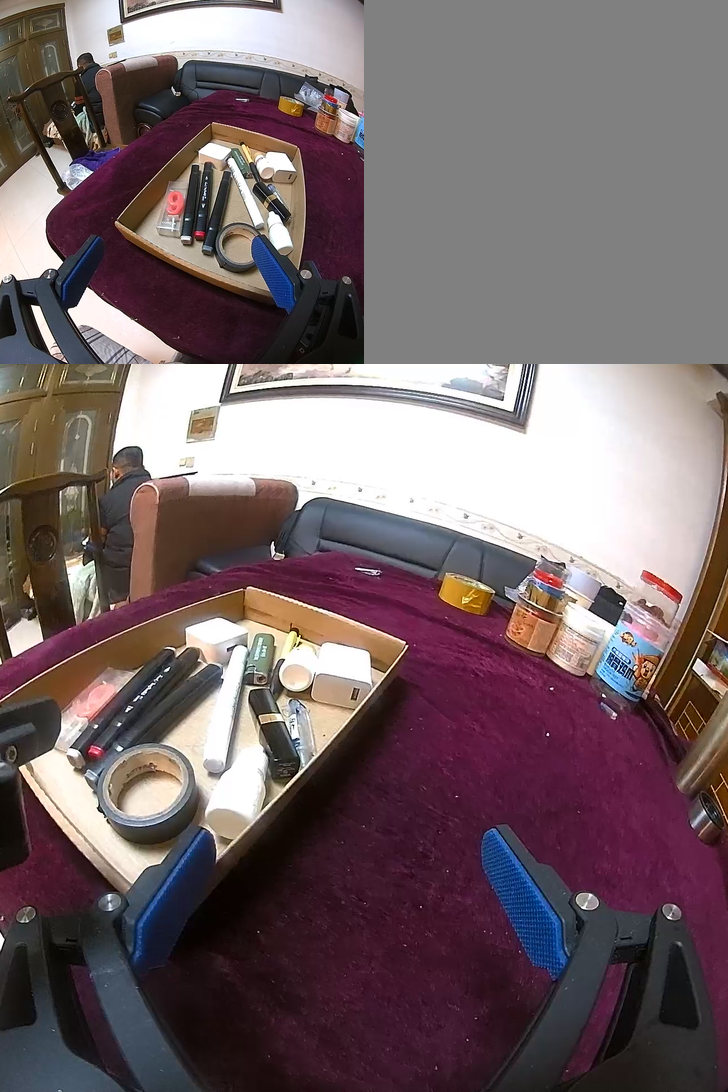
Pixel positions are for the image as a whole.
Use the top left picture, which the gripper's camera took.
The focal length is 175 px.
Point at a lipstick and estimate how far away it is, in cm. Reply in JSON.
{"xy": [272, 201], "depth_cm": 22.1}
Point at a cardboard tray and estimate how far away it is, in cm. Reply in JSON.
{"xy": [300, 176], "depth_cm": 23.6}
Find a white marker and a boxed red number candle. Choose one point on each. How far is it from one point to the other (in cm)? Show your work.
White marker: at (245, 191), depth ≈ 24.4 cm
Boxed red number candle: at (174, 206), depth ≈ 23.8 cm
Difference in the image plane ≈ 10.6 cm
Depth difference = 24.4 - 23.8 = 0.6 cm
Distance = sqrt(difference in the image plane^2 + depth difference^2) = sqrt(10.6^2 + 0.6^2) = 10.6 cm
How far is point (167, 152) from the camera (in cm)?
35.1
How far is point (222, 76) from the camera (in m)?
1.335
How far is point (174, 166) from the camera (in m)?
0.283
